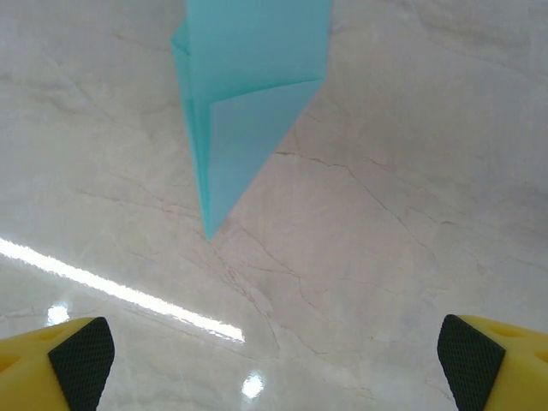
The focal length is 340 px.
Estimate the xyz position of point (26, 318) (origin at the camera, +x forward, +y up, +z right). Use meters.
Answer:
(0.215, -0.072, -0.157)

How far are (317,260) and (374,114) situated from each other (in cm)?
11.3

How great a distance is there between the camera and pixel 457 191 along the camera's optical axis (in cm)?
25.9

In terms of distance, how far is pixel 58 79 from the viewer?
204 mm

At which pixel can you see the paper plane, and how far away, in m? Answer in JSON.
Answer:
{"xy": [244, 103], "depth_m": 0.225}

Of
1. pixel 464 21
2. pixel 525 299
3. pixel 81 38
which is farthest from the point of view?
pixel 525 299

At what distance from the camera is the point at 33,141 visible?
20.5 cm

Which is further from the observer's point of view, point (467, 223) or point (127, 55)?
point (467, 223)

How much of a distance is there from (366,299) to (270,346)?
0.08 metres

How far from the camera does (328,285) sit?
249mm

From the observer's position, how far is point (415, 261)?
0.849ft

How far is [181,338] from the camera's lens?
0.768ft

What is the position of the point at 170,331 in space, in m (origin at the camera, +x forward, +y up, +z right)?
(0.232, -0.087, -0.069)

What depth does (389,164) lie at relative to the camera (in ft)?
0.81

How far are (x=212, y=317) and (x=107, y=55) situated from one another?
0.606ft

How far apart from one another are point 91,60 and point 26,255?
0.424 feet

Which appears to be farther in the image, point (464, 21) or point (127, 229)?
point (464, 21)

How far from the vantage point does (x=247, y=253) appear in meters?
0.24
